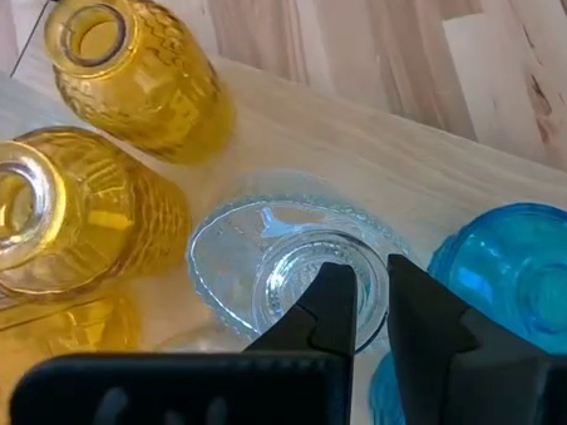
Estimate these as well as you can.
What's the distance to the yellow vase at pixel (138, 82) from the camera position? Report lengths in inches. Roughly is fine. roughly 6 in
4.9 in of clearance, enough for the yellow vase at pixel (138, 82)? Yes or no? yes
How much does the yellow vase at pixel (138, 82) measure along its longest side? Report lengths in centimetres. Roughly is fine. roughly 10 cm
